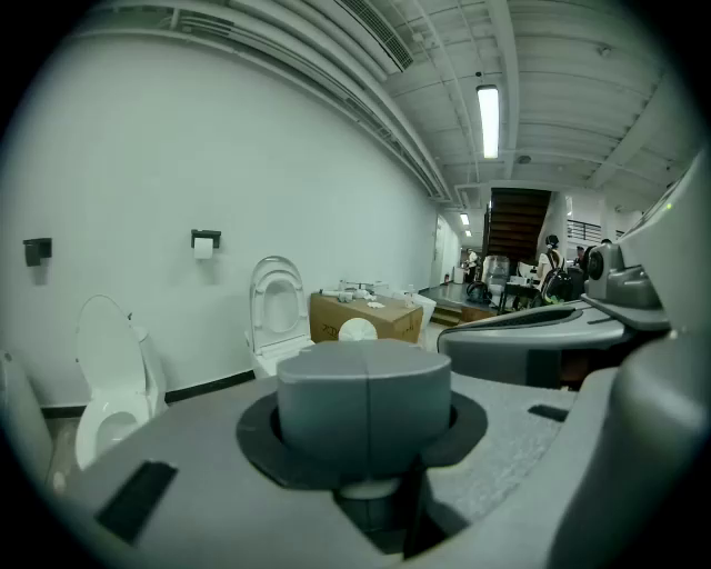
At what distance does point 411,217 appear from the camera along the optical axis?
277.9 centimetres

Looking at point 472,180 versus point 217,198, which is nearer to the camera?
point 217,198

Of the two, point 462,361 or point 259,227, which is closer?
point 462,361

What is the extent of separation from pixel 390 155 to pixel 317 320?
7.944 ft

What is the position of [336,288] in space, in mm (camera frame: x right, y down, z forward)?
(-215, 55, 1698)

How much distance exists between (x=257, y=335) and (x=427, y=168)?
3.063 meters

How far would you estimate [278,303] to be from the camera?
99.9 centimetres

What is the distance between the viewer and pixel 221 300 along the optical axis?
92.8cm

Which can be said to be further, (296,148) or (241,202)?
(296,148)

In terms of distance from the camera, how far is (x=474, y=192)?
2909mm

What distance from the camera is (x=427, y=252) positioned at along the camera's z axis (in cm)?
361.9

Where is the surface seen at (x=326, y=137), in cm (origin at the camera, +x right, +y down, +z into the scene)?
(-29.2, -137.3, 127.2)

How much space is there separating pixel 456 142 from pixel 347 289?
2583mm

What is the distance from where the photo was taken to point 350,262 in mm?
1796

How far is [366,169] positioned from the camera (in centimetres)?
174.9

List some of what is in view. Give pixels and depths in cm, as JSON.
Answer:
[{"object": "toilet", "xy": [274, 312], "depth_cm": 97.4}]

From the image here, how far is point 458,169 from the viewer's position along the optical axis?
245.2 cm

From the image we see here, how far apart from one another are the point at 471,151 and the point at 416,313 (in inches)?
102.07
